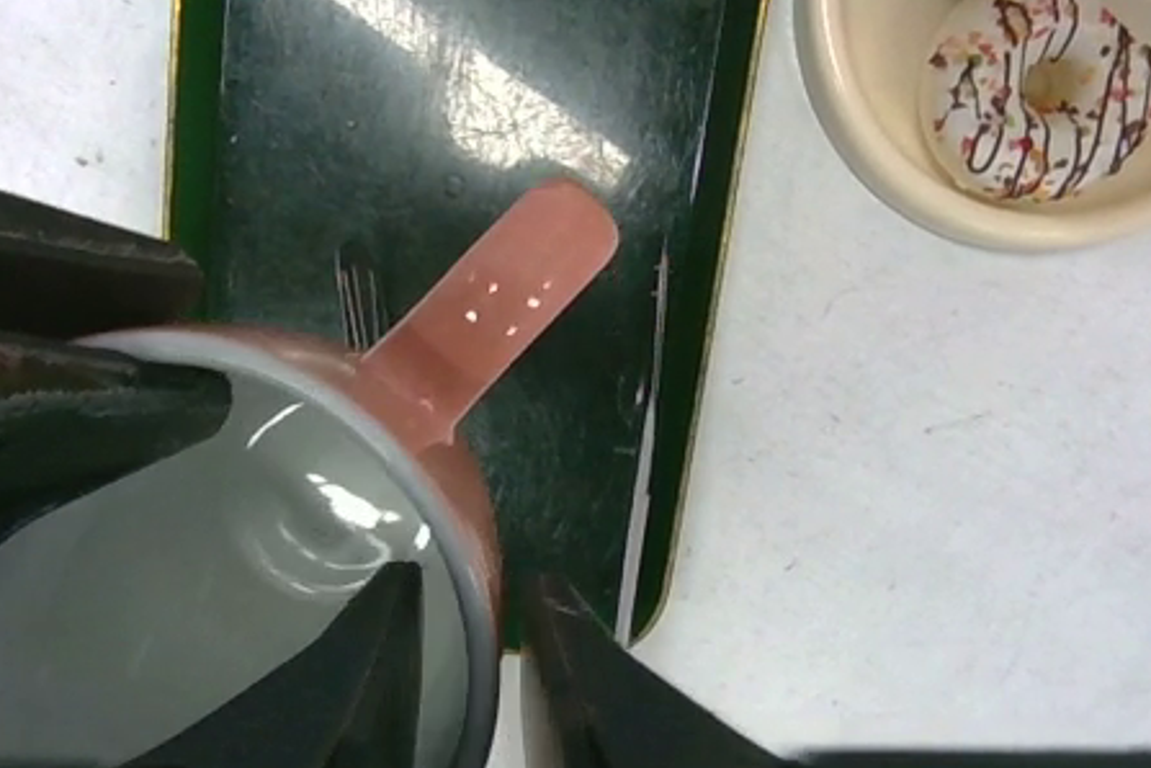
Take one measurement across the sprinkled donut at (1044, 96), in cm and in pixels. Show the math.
Physical span: about 6.9 cm
Edges: (948, 18), (1114, 173)
Apparent span = sqrt((1114 - 948)^2 + (173 - 18)^2) = 227 px
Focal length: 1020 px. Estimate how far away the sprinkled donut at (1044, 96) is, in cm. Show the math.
Depth = focal length * physical span / apparent span = 1020 * 6.9 / 227 = 31.0 cm
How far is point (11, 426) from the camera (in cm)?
10.4
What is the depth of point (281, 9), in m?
0.33
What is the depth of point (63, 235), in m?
0.09
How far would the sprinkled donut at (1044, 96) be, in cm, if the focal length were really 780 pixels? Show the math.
Depth = focal length * physical span / apparent span = 780 * 6.9 / 227 = 23.7 cm
